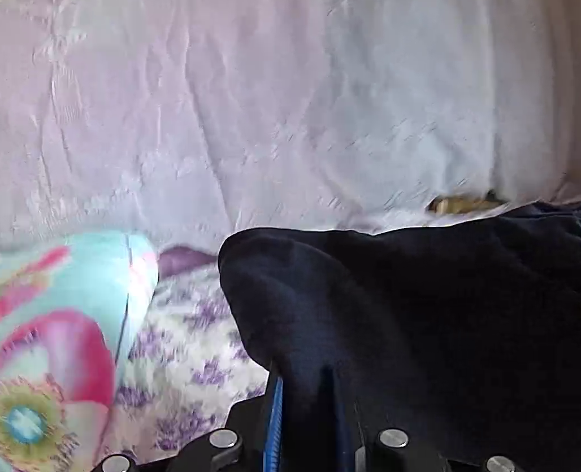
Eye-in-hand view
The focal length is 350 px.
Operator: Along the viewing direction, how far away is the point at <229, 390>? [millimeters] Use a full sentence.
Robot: The point at <229, 390> is at a depth of 368 mm.
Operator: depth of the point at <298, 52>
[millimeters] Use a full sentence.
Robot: Measured from the camera, the point at <298, 52> is 480 mm away.
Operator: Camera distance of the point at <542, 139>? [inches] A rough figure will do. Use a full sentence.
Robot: The point at <542, 139> has a depth from the camera of 21 in.
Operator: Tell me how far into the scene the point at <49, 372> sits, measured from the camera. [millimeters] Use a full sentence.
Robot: The point at <49, 372> is at a depth of 250 mm.
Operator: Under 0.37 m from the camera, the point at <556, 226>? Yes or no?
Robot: yes
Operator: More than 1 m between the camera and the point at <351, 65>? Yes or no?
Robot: no
